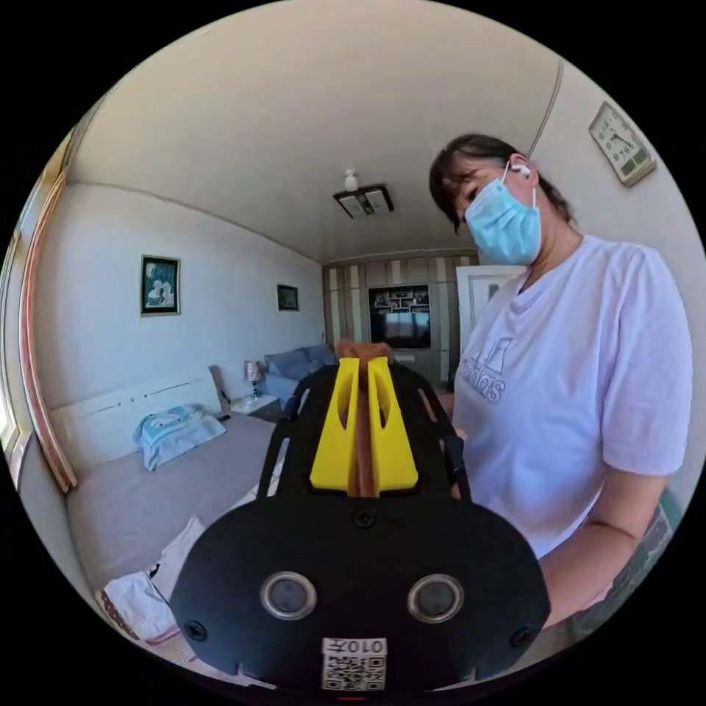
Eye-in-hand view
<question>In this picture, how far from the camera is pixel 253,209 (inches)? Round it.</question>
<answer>About 82 inches.</answer>
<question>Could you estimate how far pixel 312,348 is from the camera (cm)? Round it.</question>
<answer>About 403 centimeters.</answer>
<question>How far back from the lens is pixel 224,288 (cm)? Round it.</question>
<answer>About 234 centimeters.</answer>
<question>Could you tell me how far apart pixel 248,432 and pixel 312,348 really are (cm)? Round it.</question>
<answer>About 247 centimeters.</answer>
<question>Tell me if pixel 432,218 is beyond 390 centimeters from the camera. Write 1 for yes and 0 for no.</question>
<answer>0</answer>
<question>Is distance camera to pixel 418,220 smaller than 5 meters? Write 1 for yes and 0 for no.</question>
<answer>1</answer>
